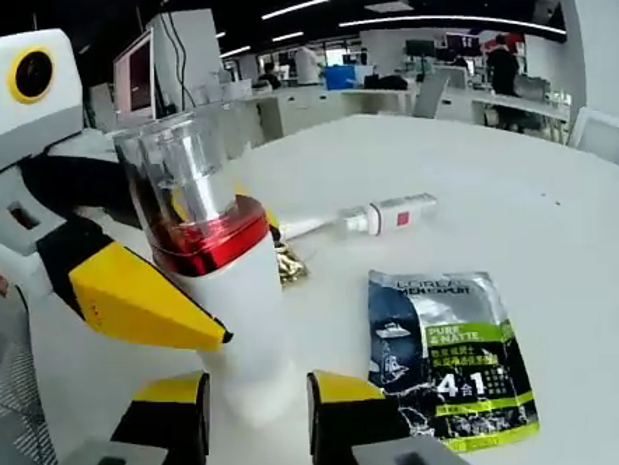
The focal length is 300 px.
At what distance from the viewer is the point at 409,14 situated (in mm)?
4349

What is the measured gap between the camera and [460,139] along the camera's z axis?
2.260 ft

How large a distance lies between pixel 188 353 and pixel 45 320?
21.1 centimetres

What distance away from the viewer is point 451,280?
23.9cm

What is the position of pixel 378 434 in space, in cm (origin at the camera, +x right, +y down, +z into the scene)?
(2.2, 5.5, 6.7)

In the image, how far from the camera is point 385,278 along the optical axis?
0.828ft

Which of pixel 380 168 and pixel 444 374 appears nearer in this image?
pixel 444 374

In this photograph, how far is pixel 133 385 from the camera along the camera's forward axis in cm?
17.0

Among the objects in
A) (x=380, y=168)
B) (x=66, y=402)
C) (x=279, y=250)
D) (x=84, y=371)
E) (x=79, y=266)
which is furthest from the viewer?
(x=380, y=168)

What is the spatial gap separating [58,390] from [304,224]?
300 mm

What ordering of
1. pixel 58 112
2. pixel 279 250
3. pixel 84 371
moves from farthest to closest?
pixel 279 250 > pixel 84 371 > pixel 58 112

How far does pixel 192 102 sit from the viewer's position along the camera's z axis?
352.3 cm

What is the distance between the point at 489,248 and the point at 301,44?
229.25 inches

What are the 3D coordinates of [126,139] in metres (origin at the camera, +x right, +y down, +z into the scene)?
(-0.052, -0.028, 0.071)

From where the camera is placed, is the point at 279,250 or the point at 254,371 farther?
the point at 279,250

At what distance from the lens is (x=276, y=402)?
143 mm

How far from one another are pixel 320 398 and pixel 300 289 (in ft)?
0.56

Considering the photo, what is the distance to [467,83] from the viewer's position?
2.60 m

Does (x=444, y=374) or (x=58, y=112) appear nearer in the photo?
(x=58, y=112)

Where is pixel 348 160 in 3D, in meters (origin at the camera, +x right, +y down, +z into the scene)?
(0.079, -0.143, 0.580)

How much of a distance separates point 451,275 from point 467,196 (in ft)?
0.63

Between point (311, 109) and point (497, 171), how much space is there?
2451 millimetres

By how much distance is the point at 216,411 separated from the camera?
0.514 feet
